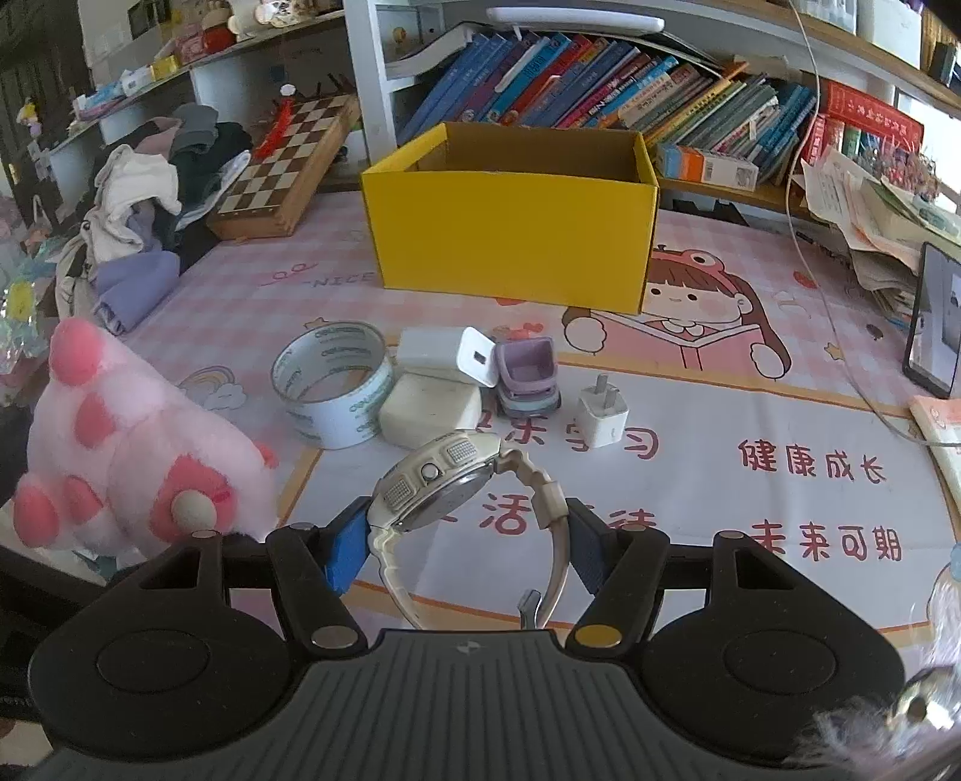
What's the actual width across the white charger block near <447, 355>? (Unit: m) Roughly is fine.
0.03 m
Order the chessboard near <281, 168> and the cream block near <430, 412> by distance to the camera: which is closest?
The cream block
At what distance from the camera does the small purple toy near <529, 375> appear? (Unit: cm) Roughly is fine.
28 cm
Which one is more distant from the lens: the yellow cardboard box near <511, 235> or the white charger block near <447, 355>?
The yellow cardboard box
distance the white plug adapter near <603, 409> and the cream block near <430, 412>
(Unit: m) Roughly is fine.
0.10 m
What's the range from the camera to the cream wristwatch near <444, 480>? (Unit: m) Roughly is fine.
0.12 m
